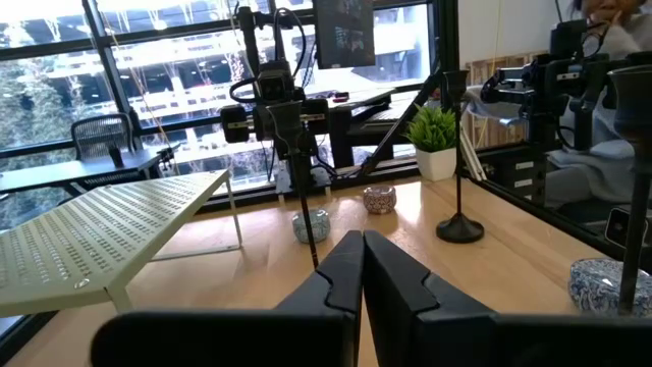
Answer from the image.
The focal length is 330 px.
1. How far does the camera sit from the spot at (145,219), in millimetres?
346mm.
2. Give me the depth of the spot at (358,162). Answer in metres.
1.14m.
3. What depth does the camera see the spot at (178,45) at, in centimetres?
299cm.
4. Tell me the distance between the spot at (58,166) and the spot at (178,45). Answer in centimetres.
150cm.
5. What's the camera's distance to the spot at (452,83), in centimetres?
42cm.
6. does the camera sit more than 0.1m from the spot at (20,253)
Yes.
